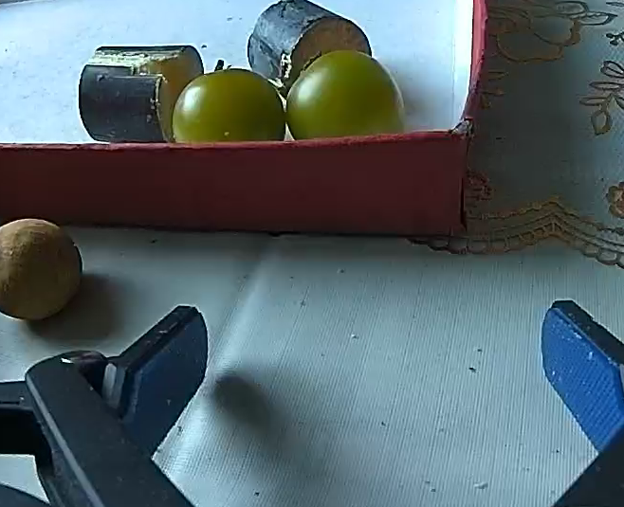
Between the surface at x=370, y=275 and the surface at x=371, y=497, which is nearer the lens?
The surface at x=371, y=497 is closest.
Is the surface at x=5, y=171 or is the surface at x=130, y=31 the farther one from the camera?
The surface at x=130, y=31, by depth.
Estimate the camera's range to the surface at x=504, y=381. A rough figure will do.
Maybe 156 millimeters.
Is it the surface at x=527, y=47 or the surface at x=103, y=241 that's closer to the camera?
That would be the surface at x=103, y=241.
